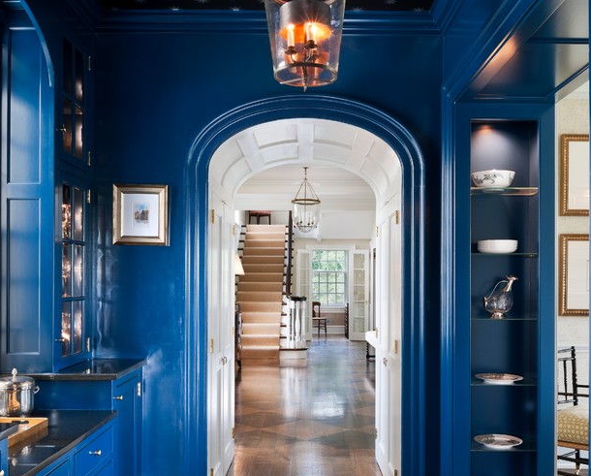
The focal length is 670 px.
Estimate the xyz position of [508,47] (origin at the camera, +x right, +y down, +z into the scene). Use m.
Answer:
(0.93, -0.83, 2.95)

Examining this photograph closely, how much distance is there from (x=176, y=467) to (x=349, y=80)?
2.67 meters

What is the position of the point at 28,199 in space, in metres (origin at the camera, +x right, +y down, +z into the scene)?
(-1.38, -0.20, 3.49)

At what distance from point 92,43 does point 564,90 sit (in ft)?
9.45

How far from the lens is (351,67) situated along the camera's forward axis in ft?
14.2

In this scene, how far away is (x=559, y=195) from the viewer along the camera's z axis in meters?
5.05

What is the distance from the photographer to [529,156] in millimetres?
4066

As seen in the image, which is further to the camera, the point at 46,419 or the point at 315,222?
the point at 315,222

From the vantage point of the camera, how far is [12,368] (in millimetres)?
3462

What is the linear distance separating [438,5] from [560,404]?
2881mm

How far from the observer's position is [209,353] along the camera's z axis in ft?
14.2

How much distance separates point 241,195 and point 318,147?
6.00 metres

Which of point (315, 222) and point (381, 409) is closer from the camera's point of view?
point (381, 409)

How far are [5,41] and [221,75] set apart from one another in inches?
51.8

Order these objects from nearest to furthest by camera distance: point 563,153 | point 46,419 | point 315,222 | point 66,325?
1. point 46,419
2. point 66,325
3. point 563,153
4. point 315,222

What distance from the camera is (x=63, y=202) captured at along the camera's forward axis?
12.1 feet

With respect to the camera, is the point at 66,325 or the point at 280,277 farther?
the point at 280,277

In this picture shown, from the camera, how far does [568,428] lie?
438cm

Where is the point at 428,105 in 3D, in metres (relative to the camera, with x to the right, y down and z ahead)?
(0.85, -0.84, 4.29)

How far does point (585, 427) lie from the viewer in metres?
4.34

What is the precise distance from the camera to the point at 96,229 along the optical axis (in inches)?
165

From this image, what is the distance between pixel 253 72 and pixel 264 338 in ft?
28.0

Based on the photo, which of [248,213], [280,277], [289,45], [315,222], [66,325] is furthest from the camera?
[248,213]
